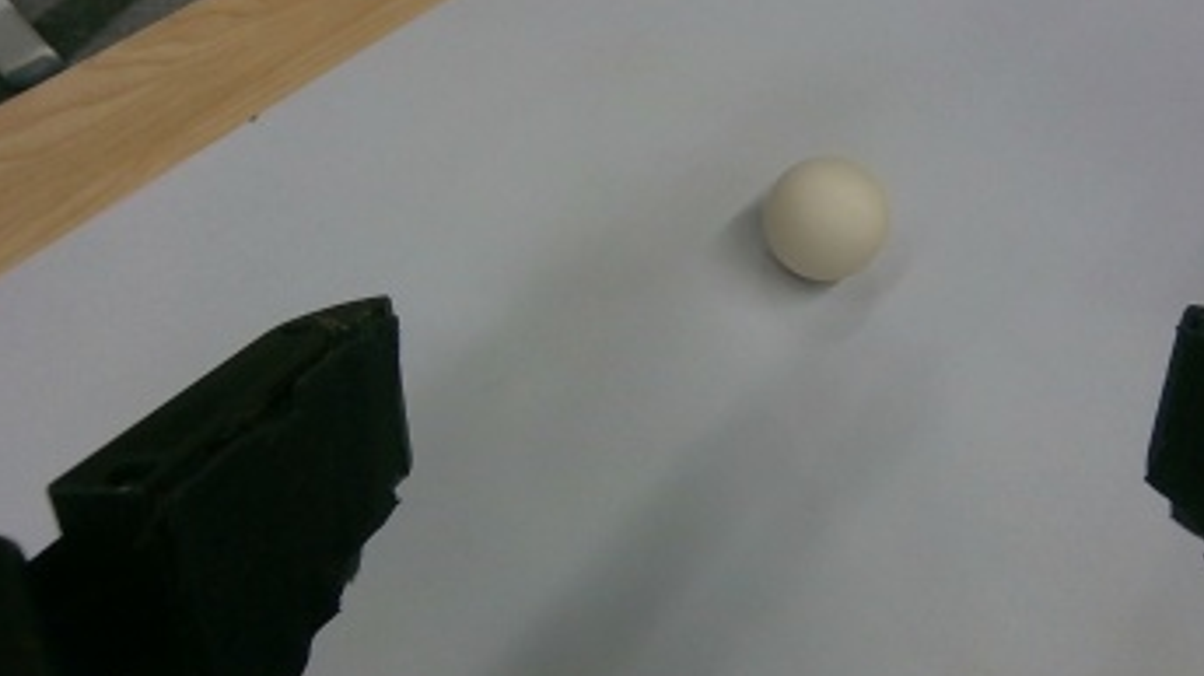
How wide should I open the fingers to get around the ball? Use centimeters.
=> 4.1 centimeters wide.
Compute the depth of the ball in camera coordinates. Use centimeters.
=> Close to 23.2 centimeters.
